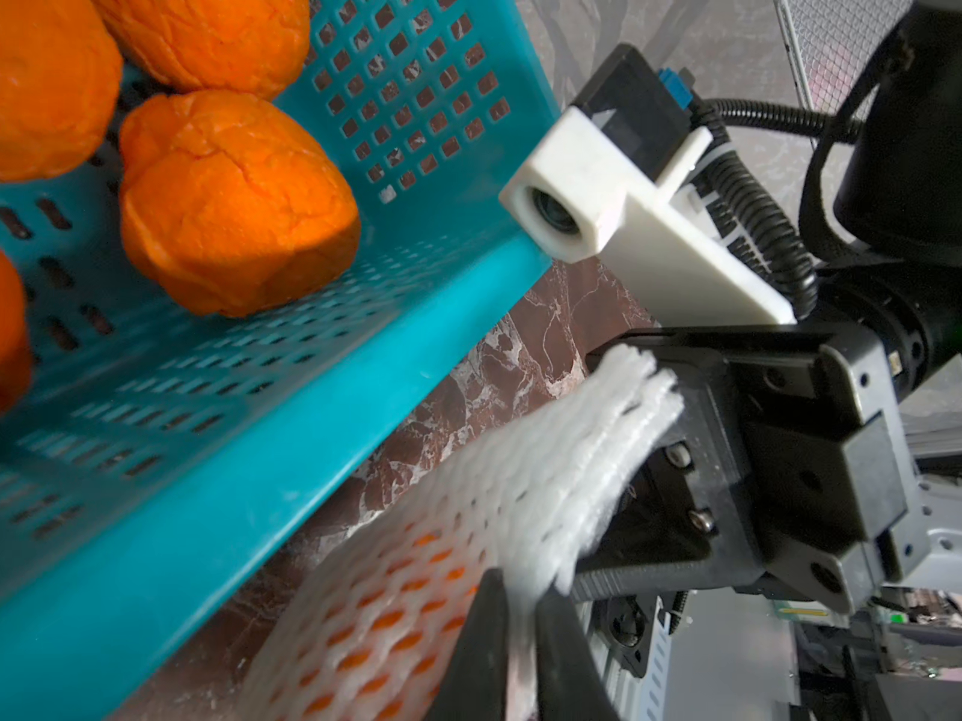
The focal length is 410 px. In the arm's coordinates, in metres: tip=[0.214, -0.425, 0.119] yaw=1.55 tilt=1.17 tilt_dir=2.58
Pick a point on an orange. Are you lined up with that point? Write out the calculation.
Orange: at (384, 623)
Where the gripper would land if lowered straight down: (313, 579)
Error right in the image ≈ -0.026 m, ignoring height (the point only appears right of the landing spot because of the viewpoint)
Error up in the image ≈ -0.006 m
Image right, in the arm's axes = (cos(yaw), sin(yaw)) = (cos(1.55), sin(1.55)) = (0.021, 1.000)
Image up, in the arm's axes = (-sin(yaw), cos(yaw)) = (-1.000, 0.021)
Move = error right × image right + error up × image up = -0.026 × (0.021, 1.000) + (-0.006) × (-1.000, 0.021) = (0.005, -0.026) m
New position = tip + move = (0.214, -0.425) + (0.005, -0.026) = (0.219, -0.451) m
Distance to move = √(0.005² + (-0.026)²) = 0.026 m
Lined up (within 0.02 m)? 0.026 ≥ 0.02, so no
